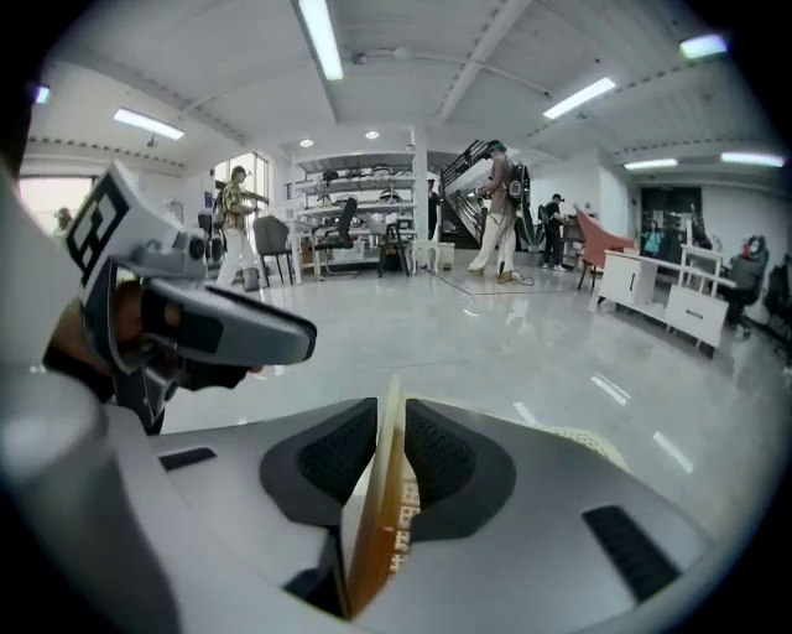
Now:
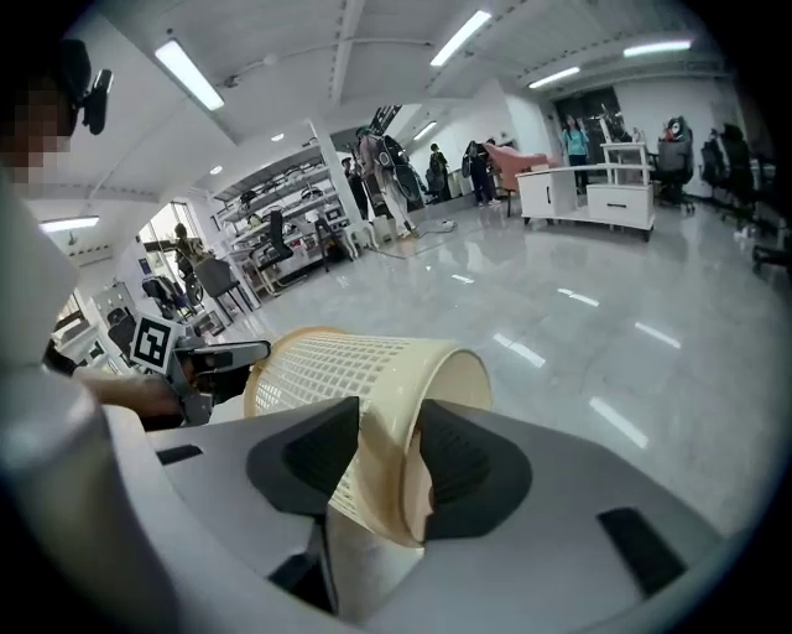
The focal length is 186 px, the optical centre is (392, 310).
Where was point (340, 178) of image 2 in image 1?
[422, 194]
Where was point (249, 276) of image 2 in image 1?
[302, 250]
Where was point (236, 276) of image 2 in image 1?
[291, 245]
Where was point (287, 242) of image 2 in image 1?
[351, 233]
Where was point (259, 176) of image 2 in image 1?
[347, 161]
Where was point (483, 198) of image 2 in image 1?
[549, 261]
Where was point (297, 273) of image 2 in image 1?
[348, 266]
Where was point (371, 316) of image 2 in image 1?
[437, 347]
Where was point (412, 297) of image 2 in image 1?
[488, 344]
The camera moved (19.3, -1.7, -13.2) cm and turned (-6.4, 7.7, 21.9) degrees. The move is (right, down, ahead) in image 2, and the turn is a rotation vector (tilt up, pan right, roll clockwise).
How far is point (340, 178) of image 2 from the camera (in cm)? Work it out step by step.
Same point in image 1: (422, 194)
Lens distortion: too large to triangulate
Depth by eye ≈ 273.6 cm
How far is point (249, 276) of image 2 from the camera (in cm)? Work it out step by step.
Same point in image 1: (302, 250)
Lens distortion: too large to triangulate
Depth by eye ≈ 254.9 cm
